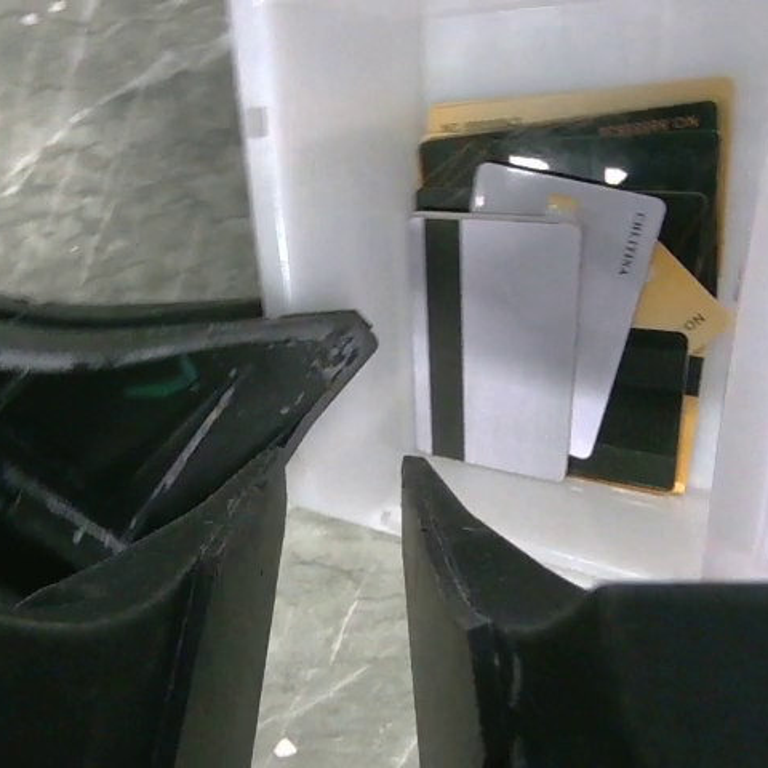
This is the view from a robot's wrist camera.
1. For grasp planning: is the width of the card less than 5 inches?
yes
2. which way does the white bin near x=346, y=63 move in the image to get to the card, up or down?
down
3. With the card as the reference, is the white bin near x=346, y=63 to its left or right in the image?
left
